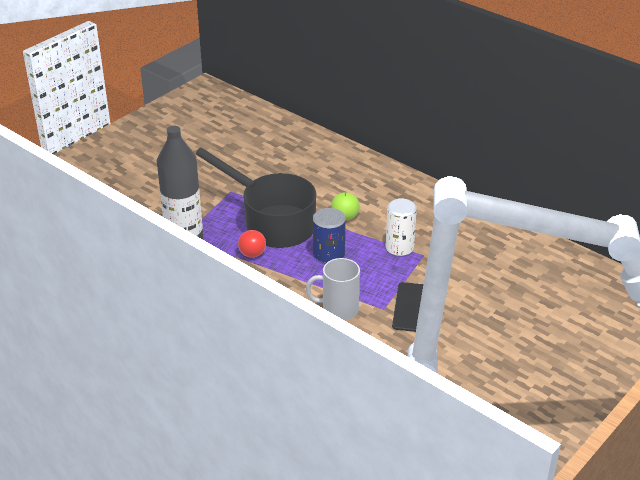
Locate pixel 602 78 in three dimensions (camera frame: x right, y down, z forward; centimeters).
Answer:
(59.2, -33.8, 228.7)

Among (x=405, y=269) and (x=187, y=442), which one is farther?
(x=405, y=269)

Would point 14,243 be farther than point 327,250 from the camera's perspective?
No

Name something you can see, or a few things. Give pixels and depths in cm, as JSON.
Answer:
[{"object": "can", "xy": [400, 227], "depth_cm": 246.0}, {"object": "pot", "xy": [274, 201], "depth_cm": 265.6}]

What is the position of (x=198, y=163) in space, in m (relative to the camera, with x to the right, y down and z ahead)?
(-0.313, -0.197, 2.814)

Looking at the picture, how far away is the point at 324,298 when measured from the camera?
233.9 centimetres

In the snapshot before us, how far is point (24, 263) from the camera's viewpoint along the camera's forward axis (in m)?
2.047

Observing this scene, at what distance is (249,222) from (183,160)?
0.812ft

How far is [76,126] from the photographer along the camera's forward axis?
13.159 feet

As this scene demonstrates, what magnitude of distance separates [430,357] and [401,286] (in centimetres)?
40.1

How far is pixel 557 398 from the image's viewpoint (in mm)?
2168

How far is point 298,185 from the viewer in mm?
2616

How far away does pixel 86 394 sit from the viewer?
2.153 metres

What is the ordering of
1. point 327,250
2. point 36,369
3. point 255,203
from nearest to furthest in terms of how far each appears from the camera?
point 36,369
point 327,250
point 255,203

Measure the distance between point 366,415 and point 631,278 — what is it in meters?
0.641

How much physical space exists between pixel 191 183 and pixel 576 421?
3.168ft

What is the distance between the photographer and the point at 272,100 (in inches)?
119.56

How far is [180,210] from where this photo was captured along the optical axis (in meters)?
2.449
